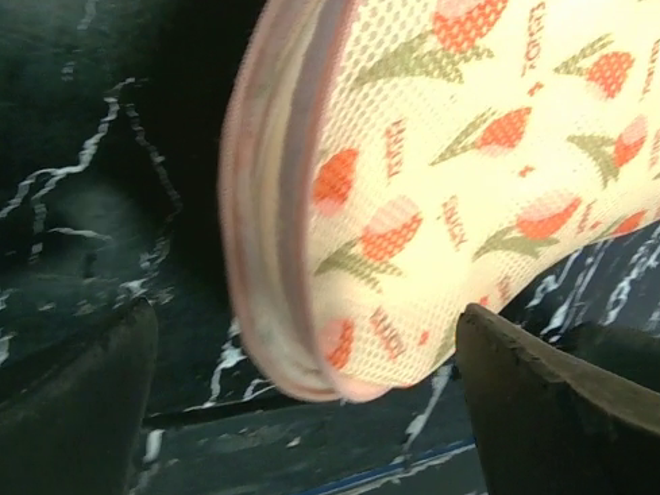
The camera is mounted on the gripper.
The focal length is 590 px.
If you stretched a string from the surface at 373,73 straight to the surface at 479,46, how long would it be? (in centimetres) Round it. About 4 centimetres.
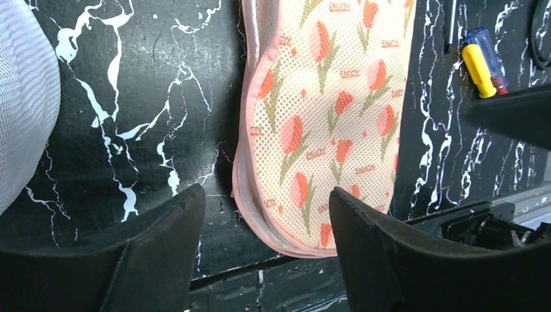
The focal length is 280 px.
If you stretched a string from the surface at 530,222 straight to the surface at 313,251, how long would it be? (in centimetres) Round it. About 57 centimetres.
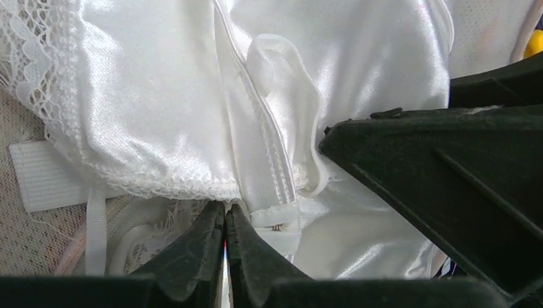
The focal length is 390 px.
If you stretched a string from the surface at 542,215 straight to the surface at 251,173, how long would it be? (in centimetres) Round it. About 9 centimetres.
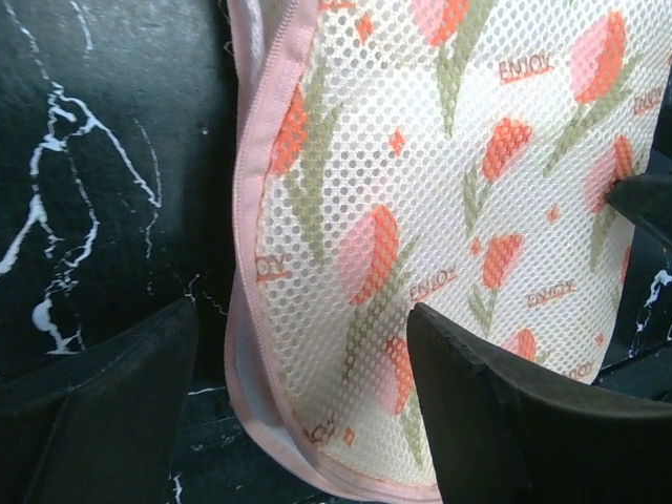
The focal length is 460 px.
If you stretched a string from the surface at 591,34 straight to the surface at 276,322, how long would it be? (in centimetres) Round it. About 14 centimetres.
